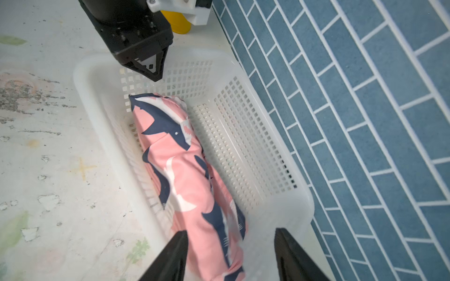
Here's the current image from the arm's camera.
How far is it, along the gripper's heading, from the fingertips to the shorts at (185, 175)?
A. 11.6 cm B. 24.4 cm C. 5.5 cm D. 2.6 cm
A
Do you know how far the fingertips are from the basket at (280, 170)?
A. 77.0 cm B. 43.3 cm C. 24.4 cm
C
Which direction and how far sideways to align the fingertips with the shorts at (185, 175)?
A. left: 5.8 cm B. right: 5.8 cm
A
